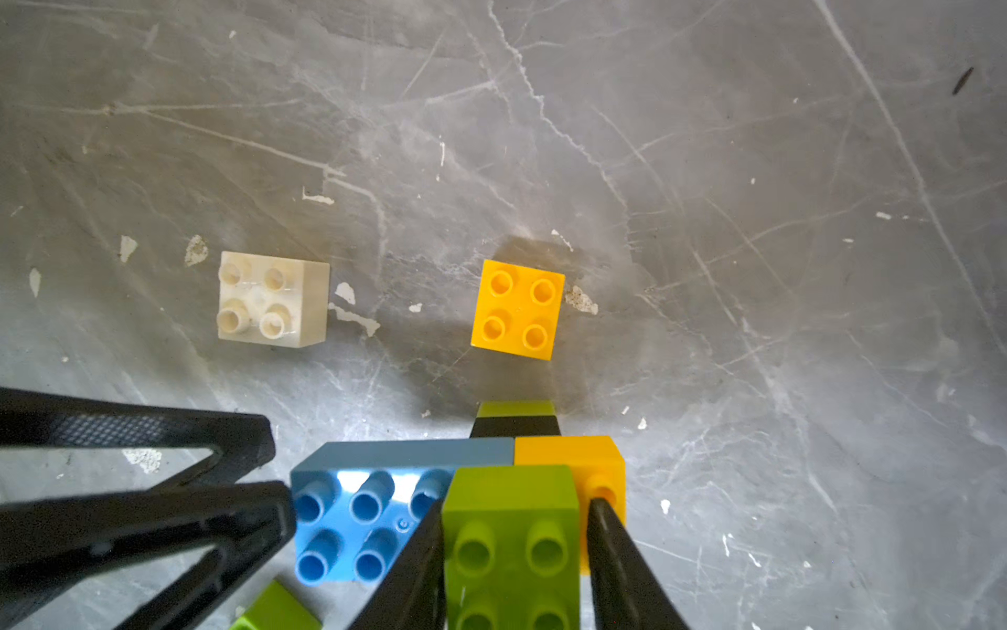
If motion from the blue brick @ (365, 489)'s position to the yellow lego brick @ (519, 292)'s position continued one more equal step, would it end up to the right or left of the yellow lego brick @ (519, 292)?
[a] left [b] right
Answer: b
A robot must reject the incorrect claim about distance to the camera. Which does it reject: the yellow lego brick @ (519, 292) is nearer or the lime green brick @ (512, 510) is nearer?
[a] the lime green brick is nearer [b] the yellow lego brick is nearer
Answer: b
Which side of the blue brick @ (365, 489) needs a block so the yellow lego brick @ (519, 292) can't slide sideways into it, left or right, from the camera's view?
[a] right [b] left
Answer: a
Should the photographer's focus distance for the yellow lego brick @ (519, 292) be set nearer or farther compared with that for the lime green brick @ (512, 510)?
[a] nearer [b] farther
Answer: b
